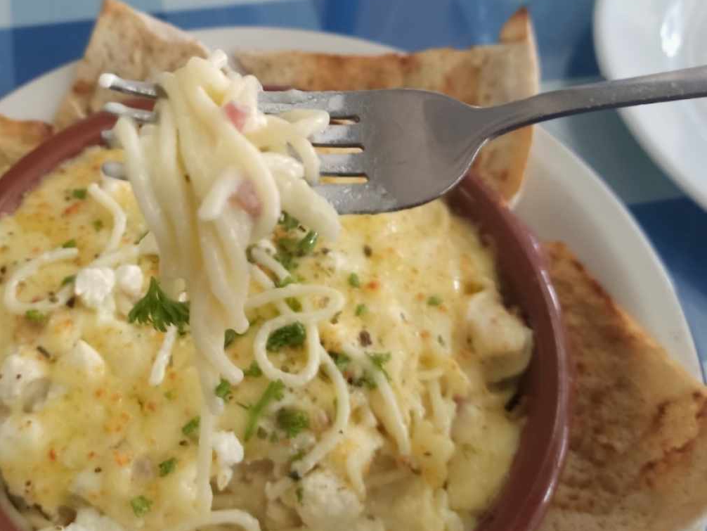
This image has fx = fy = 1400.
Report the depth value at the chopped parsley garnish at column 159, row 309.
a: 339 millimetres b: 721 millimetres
a
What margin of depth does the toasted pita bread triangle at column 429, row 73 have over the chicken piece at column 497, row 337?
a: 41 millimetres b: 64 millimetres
b
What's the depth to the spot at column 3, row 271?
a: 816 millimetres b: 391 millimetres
b
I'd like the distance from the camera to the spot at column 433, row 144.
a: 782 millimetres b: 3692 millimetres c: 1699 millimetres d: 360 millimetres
d
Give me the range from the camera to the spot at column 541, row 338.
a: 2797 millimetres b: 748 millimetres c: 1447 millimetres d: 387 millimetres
d
